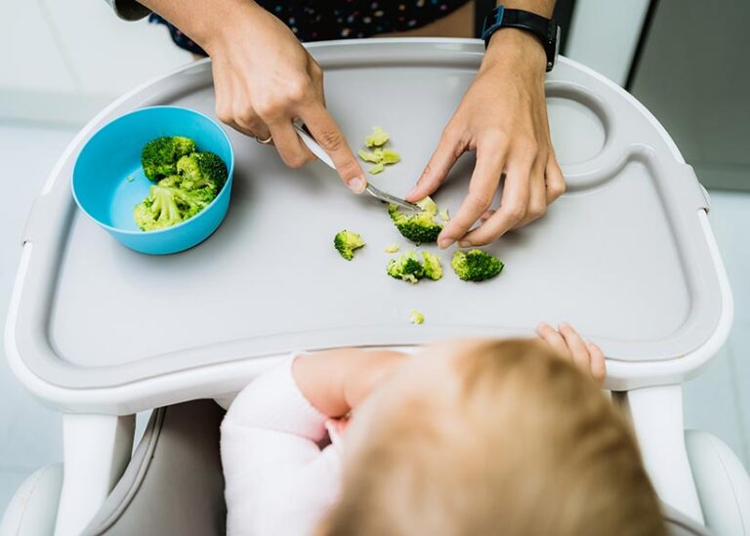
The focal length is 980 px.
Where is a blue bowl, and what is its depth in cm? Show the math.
Location: (129, 183)
Edges: (76, 202), (230, 147)
Size in pixels = sqrt((230 - 76)**2 + (202 - 147)**2) = 164 px
True size ~ 12.7 cm
Depth = focal length * true size / size in pixels = 980 * 12.7 / 164 = 75.9 cm
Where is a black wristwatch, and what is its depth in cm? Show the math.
Location: (526, 24)
Edges: (487, 15), (559, 41)
Size in pixels = sqrt((559 - 487)**2 + (41 - 15)**2) = 77 px
True size ~ 6.1 cm
Depth = focal length * true size / size in pixels = 980 * 6.1 / 77 = 77.6 cm
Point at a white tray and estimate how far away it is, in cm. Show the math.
Location: (339, 303)
Edges: (17, 283), (705, 205)
Size in pixels = sqrt((705 - 17)**2 + (283 - 205)**2) = 692 px
True size ~ 51.7 cm
Depth = focal length * true size / size in pixels = 980 * 51.7 / 692 = 73.2 cm
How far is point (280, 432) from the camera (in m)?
0.70
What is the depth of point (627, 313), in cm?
70.7
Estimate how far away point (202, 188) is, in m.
0.75
